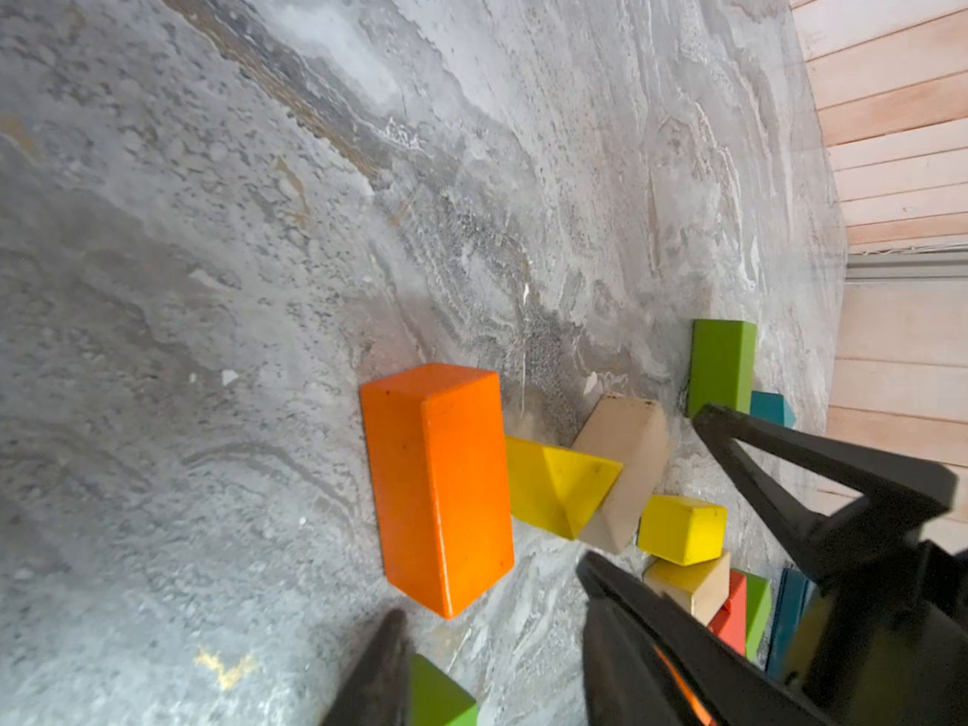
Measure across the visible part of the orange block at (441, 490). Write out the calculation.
Actual size ≈ 3.8 cm
Edge pixels: (375, 498), (508, 483)
Size in the image = √((508 - 375)² + (498 - 483)²) = 134 px
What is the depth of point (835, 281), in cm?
65.8
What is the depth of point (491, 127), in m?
0.173
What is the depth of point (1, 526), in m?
0.089
